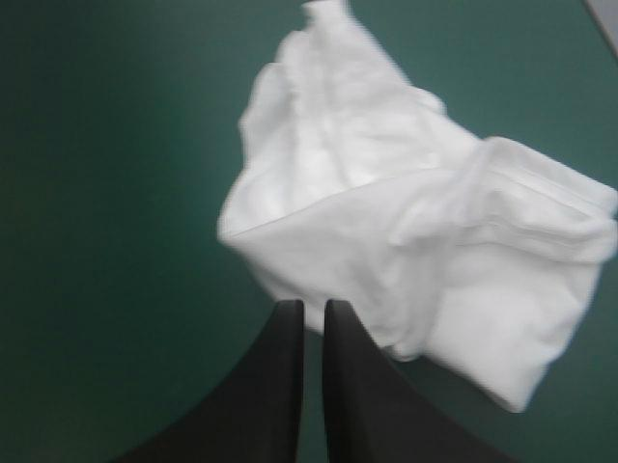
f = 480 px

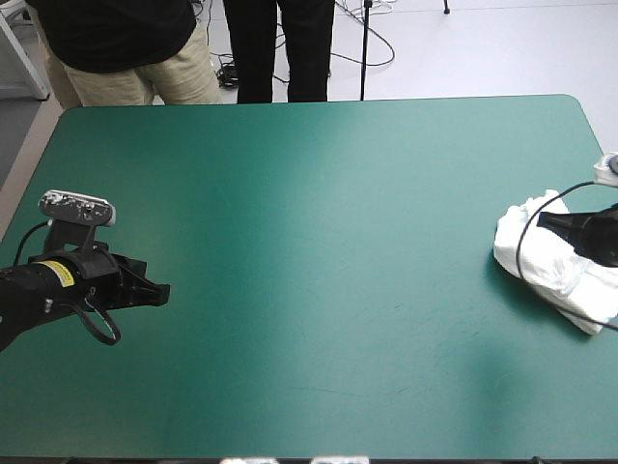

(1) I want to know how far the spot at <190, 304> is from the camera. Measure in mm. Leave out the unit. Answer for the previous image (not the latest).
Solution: 321
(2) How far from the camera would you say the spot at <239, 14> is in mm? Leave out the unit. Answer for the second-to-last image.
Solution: 364
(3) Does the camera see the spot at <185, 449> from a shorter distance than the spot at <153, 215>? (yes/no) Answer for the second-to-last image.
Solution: Yes.
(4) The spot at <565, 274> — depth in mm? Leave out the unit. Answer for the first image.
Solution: 268
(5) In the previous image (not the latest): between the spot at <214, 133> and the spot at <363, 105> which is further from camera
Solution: spot at <214, 133>
